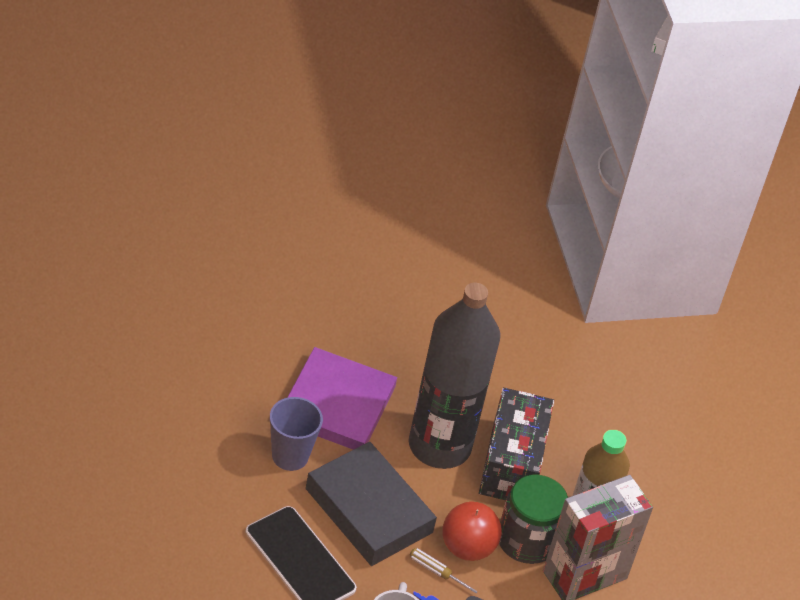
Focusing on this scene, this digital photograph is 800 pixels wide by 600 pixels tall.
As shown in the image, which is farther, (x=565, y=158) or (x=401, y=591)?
(x=565, y=158)

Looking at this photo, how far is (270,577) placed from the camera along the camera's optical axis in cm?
288.8

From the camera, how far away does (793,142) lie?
3578mm

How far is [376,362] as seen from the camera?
3154mm

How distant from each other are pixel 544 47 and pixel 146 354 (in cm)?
93.4

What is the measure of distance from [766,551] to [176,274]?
0.914 meters

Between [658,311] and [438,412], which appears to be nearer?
[438,412]

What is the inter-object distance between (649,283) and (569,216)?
22.4 centimetres

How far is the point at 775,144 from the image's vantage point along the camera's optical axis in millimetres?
3047

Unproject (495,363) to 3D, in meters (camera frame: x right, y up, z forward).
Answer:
(0.135, -0.090, 3.183)

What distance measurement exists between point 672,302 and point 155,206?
2.518ft

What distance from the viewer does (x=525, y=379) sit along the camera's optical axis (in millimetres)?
3170

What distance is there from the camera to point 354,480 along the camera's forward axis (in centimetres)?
296.4

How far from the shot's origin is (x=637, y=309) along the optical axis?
10.691 feet

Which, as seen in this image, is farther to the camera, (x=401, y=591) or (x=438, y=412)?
(x=438, y=412)

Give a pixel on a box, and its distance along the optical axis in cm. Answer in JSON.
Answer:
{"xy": [370, 503], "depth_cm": 294.2}

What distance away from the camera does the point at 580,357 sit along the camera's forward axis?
3.212 m

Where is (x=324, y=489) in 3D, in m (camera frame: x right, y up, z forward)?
(-0.099, -0.248, 2.948)
